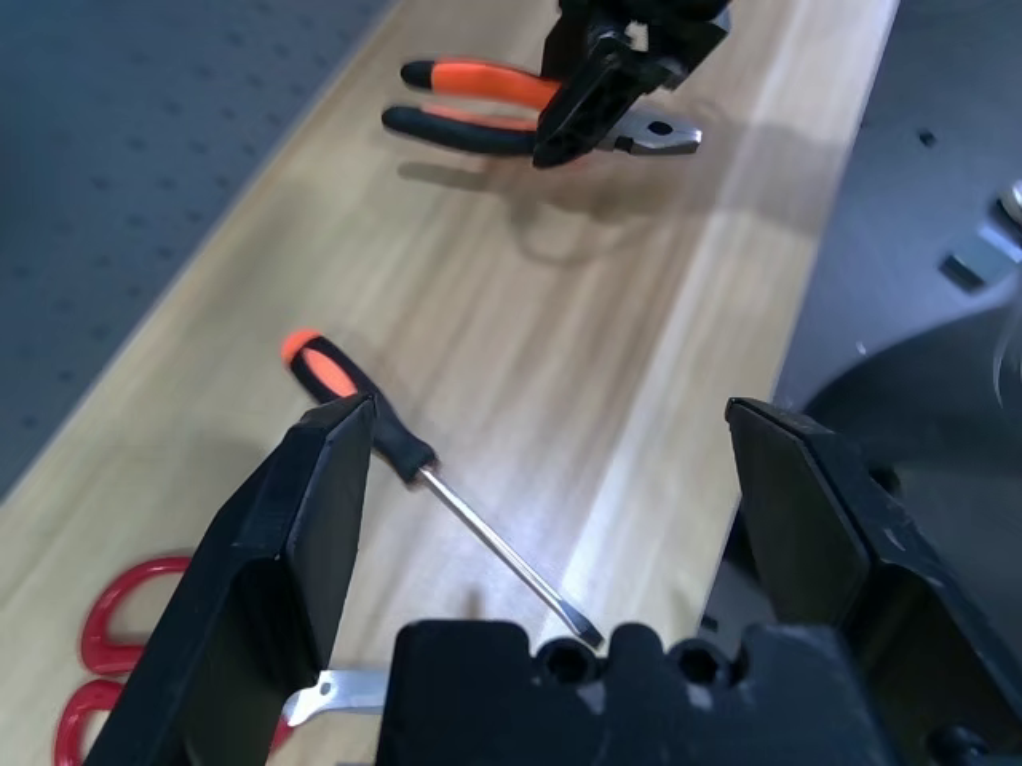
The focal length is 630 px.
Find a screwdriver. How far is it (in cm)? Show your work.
Position in the image: (324, 371)
Opposite edges: (290, 337), (598, 645)
Size in pixels = sqrt((598 - 290)^2 + (645 - 337)^2) = 436 px
True size ≈ 18.3 cm
Distance from the camera = focal length * true size / size in pixels = 630 * 18.3 / 436 = 26.4 cm
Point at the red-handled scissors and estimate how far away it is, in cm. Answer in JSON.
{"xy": [104, 655], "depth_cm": 24.0}
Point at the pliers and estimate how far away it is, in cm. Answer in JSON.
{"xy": [647, 131], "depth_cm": 30.6}
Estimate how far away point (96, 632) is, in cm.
24.4
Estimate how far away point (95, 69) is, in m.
0.242
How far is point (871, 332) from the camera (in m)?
0.928
